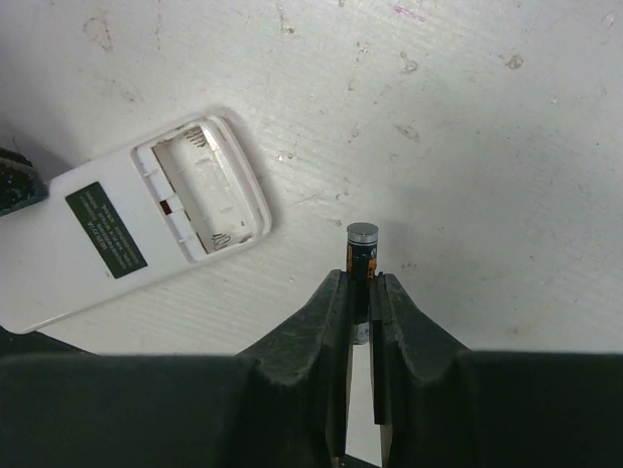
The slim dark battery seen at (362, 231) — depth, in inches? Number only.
5.4
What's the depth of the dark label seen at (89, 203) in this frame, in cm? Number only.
16.6
